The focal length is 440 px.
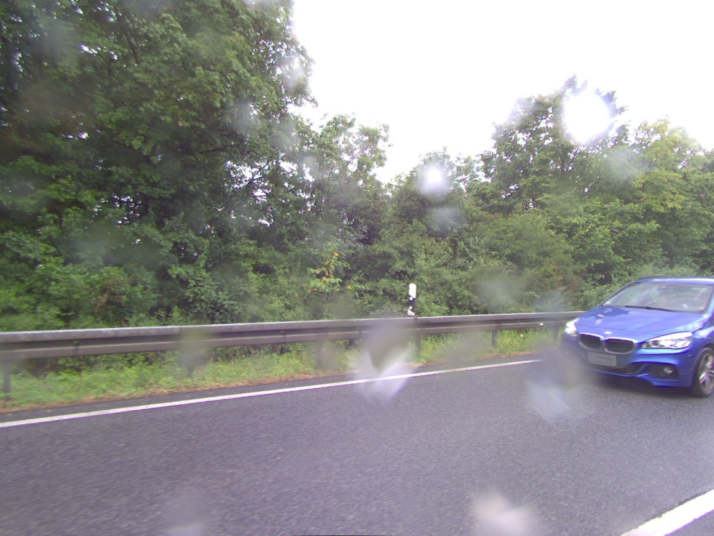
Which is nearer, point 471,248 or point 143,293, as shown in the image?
point 143,293

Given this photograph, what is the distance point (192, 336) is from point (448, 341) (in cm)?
541

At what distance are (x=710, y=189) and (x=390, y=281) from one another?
21.5 meters

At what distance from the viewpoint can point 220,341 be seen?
237 inches

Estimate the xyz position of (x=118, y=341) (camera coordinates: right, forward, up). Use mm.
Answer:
(-3002, 5435, -880)

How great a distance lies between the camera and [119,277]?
22.0ft

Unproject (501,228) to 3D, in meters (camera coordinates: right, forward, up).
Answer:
(4.54, 13.96, 1.18)

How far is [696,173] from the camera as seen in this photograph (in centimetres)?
2487

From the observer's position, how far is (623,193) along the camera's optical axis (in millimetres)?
19986

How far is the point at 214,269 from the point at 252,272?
40.7 inches

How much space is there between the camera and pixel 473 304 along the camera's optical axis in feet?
36.9

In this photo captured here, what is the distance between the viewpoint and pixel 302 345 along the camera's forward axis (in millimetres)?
8107

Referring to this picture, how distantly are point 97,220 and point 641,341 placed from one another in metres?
9.62

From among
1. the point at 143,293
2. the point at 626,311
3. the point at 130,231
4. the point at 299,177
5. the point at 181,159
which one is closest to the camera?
the point at 626,311

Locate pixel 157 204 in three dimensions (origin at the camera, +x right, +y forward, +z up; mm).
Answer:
(-4210, 9135, 1277)

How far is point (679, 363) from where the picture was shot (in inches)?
248

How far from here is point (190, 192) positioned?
9475 millimetres

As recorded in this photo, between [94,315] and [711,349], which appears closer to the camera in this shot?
[711,349]

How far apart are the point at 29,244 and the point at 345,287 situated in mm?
5655

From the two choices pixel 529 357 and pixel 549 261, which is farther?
pixel 549 261

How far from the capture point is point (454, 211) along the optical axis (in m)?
13.2

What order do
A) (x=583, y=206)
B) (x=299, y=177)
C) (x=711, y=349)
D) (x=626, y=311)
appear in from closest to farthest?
1. (x=711, y=349)
2. (x=626, y=311)
3. (x=299, y=177)
4. (x=583, y=206)

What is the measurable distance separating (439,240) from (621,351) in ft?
20.6
